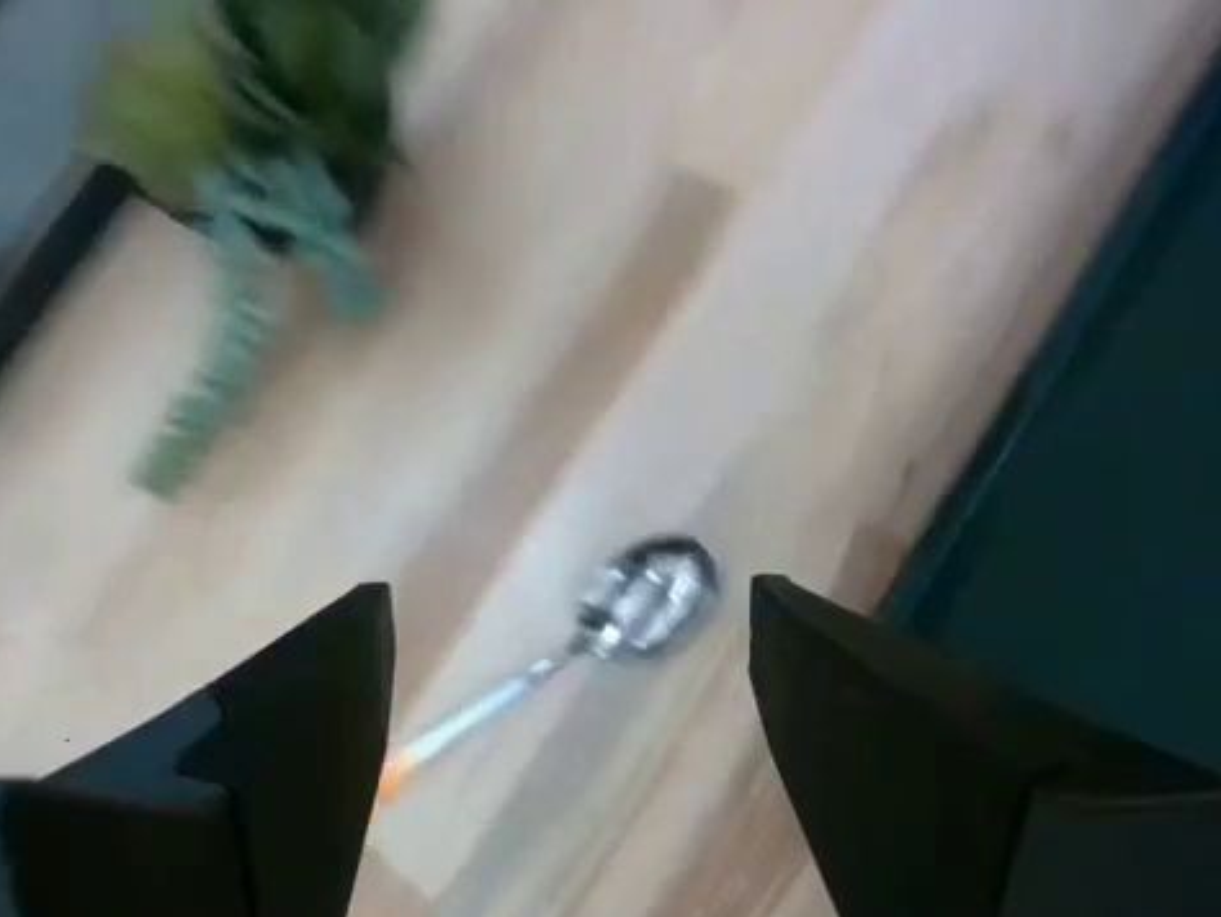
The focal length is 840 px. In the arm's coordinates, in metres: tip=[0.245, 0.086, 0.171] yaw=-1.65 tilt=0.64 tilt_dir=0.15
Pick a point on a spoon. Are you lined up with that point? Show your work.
Spoon: pixel (616, 619)
Where the gripper would land if lowered vertically: (613, 671)
Offset right in the image: about 0.002 m
Offset up in the image: about 0.017 m
Image right, in the arm's axes = (cos(yaw), sin(yaw)) = (cos(-1.65), sin(-1.65)) = (-0.079, -0.997)
Image up, in the arm's axes = (-sin(yaw), cos(yaw)) = (0.997, -0.079)
Move = offset right * image right + offset up * image up = 0.002 * (-0.079, -0.997) + 0.017 * (0.997, -0.079) = (0.017, -0.003) m
New position = tip + move = (0.245, 0.086) + (0.017, -0.003) = (0.262, 0.083) m
Distance to move = sqrt(0.017^2 + (-0.003)^2) = 0.017 m
Lined up (within 0.02 m)? 0.017 < 0.02, so yes
